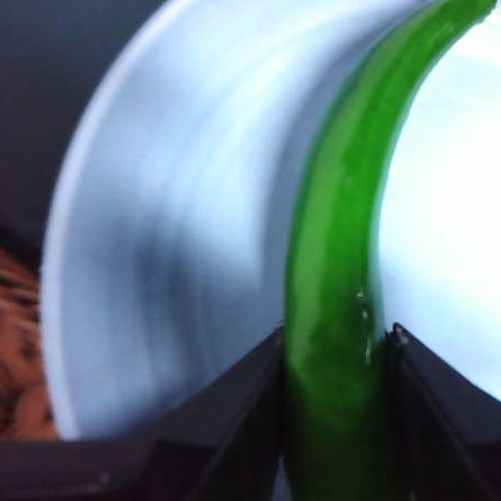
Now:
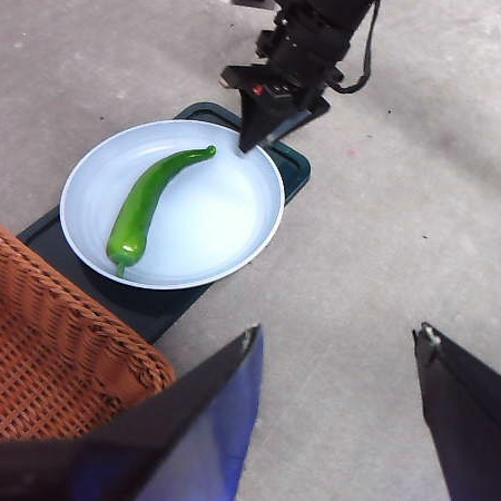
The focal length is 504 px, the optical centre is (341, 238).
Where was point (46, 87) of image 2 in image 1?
out of view
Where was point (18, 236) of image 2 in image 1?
out of view
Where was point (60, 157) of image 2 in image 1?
out of view
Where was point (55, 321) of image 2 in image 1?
out of view
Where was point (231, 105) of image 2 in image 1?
out of view
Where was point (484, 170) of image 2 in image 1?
out of view
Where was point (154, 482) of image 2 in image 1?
on the gripper
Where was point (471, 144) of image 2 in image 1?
out of view
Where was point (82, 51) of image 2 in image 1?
out of view
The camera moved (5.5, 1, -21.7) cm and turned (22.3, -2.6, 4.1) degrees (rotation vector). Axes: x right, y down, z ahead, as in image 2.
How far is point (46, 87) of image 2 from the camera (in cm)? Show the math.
In image 1: out of view, so can't triangulate
Estimated depth ≈ 56.4 cm
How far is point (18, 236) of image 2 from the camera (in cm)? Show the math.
In image 1: out of view, so can't triangulate
Estimated depth ≈ 45.5 cm
